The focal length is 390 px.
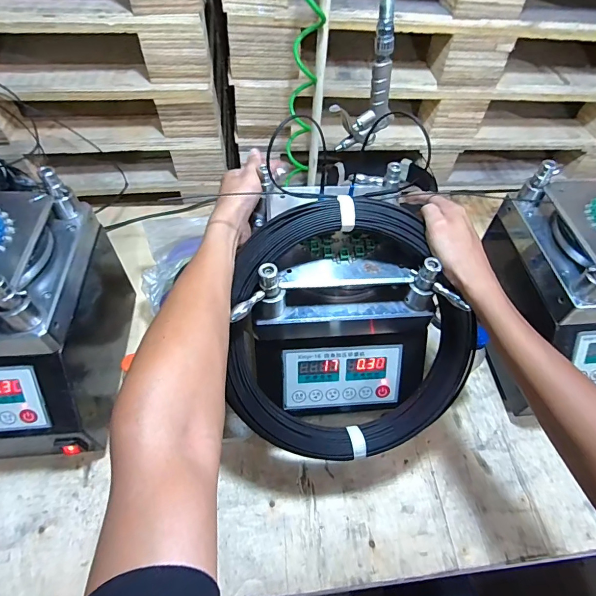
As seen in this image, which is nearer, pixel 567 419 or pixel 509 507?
pixel 567 419

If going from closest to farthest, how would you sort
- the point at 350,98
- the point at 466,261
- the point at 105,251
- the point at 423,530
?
1. the point at 466,261
2. the point at 423,530
3. the point at 105,251
4. the point at 350,98

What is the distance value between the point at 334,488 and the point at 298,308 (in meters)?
0.286

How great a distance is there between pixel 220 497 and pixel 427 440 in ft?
1.050

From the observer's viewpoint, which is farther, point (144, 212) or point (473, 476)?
point (144, 212)

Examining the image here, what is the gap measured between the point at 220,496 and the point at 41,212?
44.0 cm

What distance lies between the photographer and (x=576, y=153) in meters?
1.036

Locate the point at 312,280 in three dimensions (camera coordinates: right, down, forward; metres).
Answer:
(0.017, -0.019, 0.434)

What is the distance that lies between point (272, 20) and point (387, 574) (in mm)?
917

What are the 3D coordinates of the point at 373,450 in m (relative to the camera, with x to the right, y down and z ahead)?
(0.093, 0.188, 0.466)

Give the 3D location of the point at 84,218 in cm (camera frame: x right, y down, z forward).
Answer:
(-28.9, -10.8, 53.7)

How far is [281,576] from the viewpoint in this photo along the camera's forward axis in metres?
0.488

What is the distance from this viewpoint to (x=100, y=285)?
26.07 inches

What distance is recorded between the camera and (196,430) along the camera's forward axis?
266 millimetres

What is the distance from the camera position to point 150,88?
81.8cm

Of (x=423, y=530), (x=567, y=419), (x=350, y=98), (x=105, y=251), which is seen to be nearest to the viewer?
(x=567, y=419)

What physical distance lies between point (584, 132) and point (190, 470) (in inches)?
48.32

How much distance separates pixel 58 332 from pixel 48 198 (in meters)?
0.179

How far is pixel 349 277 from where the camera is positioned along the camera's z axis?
439 millimetres

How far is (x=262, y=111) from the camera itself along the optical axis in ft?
2.817

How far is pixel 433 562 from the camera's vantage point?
0.498m

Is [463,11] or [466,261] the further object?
[463,11]

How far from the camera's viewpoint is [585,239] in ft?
1.578
